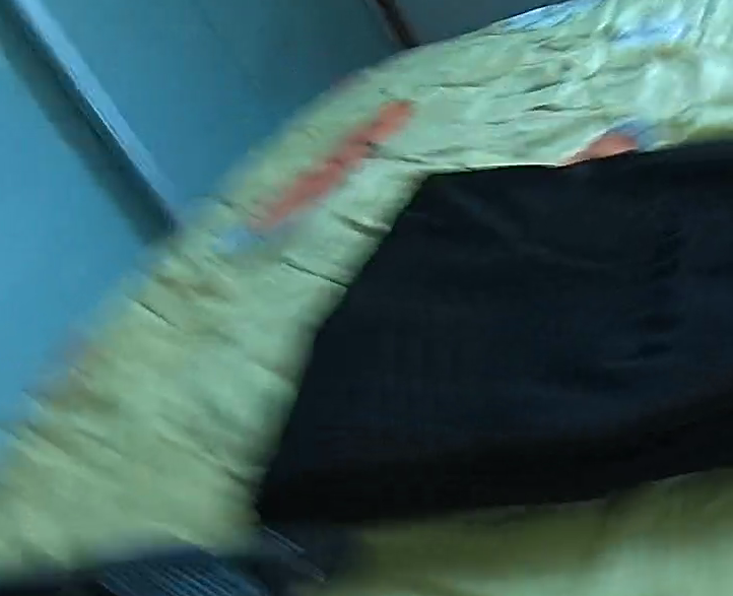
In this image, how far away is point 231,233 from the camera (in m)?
0.657

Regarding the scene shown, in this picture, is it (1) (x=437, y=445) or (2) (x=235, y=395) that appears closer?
(1) (x=437, y=445)

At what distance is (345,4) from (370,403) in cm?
143.1

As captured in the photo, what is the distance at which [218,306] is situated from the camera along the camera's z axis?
54.5cm

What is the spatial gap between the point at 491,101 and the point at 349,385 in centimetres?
37.4

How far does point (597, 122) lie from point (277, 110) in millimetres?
965

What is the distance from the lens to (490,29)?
0.833 m

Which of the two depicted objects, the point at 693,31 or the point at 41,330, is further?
the point at 41,330

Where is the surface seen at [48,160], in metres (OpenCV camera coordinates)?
(-0.474, -0.221, 1.053)

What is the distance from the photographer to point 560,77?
1.893 ft

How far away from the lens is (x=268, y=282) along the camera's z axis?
52.8 centimetres

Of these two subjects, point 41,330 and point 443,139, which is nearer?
point 443,139

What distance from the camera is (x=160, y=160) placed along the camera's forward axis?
3.784ft

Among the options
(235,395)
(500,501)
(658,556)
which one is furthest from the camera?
(235,395)

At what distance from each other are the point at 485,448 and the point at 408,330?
0.096 metres

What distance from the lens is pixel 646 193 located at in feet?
1.045

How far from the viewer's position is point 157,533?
355mm

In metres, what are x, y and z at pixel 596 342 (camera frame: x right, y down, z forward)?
(0.080, 0.014, 0.256)

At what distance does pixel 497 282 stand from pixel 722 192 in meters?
0.104

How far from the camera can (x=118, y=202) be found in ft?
3.681

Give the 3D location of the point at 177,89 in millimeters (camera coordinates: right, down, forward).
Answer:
(-313, -349, 1191)

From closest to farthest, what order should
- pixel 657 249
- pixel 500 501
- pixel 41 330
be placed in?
pixel 500 501 < pixel 657 249 < pixel 41 330

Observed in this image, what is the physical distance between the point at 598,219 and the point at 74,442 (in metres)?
0.372
